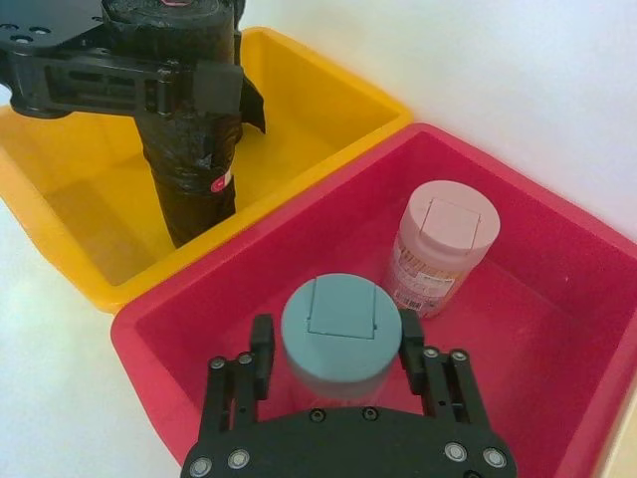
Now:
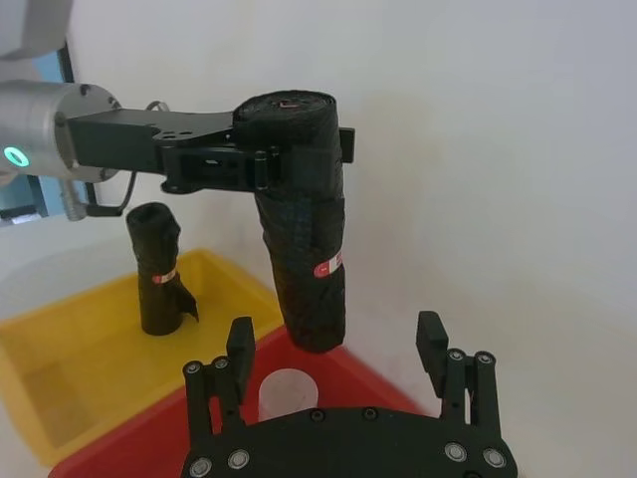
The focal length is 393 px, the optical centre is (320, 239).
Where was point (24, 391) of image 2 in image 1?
[47, 207]
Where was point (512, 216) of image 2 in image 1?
out of view
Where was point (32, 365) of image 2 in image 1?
[54, 183]
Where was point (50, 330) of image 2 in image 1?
[66, 132]
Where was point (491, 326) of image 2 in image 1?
out of view
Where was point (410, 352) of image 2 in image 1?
out of view
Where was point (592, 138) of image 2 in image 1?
out of view
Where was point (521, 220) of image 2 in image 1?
out of view
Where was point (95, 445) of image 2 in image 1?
[172, 283]
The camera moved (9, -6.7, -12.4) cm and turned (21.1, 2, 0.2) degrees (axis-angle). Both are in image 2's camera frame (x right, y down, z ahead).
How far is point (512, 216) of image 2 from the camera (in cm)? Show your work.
Same point in image 1: out of view, so can't triangulate
Estimated depth ≈ 24.7 cm
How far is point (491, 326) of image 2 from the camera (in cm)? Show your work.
Same point in image 1: out of view, so can't triangulate
Estimated depth ≈ 28.0 cm
